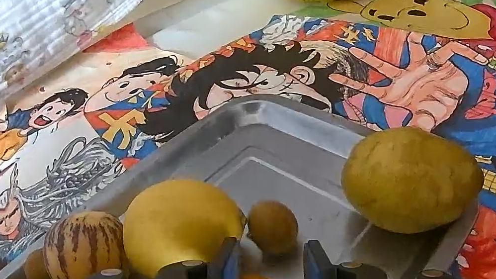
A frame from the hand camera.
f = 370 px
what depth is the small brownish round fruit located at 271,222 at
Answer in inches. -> 7.1
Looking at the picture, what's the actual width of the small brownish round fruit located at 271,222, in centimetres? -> 2.5
